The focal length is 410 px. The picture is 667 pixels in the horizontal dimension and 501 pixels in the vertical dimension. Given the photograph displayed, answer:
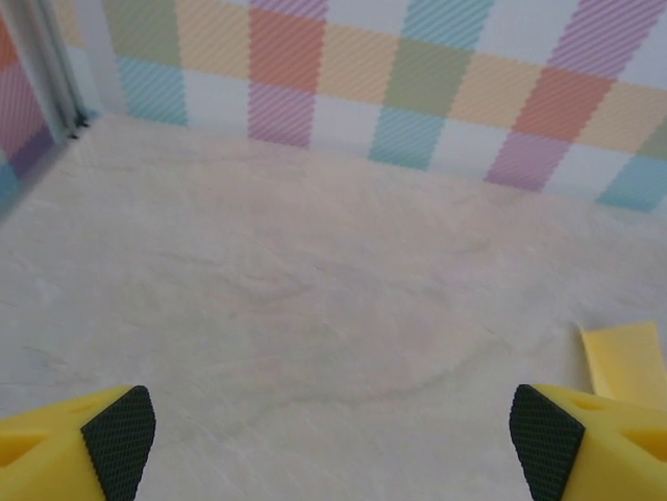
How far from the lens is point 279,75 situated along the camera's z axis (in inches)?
20.15

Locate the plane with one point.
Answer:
(624, 361)

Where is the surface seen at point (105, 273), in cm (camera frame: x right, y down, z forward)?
(-21.6, 2.1, 39.7)

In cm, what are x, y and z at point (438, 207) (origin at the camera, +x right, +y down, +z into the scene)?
(14.5, -5.8, 53.6)

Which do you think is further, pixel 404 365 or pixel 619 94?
pixel 619 94

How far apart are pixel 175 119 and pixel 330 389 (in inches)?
16.93

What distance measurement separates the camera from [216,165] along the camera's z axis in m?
0.526

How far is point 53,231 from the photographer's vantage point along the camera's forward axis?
421 millimetres

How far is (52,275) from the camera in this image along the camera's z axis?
387 mm

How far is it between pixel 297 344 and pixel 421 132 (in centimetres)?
34.0

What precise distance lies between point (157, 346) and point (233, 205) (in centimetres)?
19.1

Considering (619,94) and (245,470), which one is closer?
(245,470)

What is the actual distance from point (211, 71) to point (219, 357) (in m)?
0.361

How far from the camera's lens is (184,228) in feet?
1.476

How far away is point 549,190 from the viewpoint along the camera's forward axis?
1.969 ft

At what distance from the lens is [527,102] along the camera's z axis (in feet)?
1.672

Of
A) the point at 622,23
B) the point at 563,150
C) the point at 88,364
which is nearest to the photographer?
the point at 88,364

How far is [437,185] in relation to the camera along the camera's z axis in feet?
1.857
